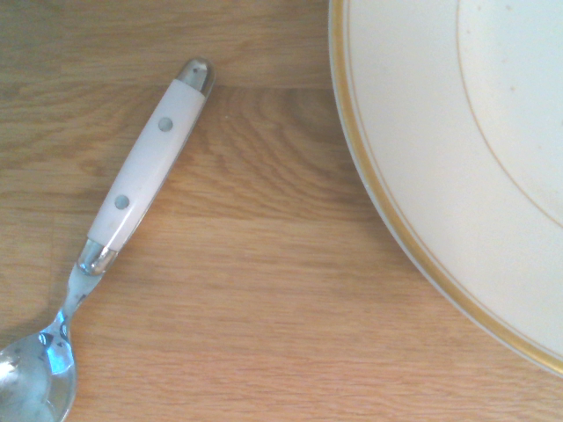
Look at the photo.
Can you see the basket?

No

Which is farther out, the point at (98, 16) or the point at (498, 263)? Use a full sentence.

Between the point at (498, 263) and the point at (98, 16), the one that lies farther from the camera is the point at (98, 16).

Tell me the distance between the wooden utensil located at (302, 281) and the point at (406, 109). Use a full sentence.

I can't tell, because I don't see any wooden utensil.

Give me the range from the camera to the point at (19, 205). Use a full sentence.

The point at (19, 205) has a depth from the camera of 21.2 centimeters.

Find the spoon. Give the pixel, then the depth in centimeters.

(133, 212), 19.4 centimeters

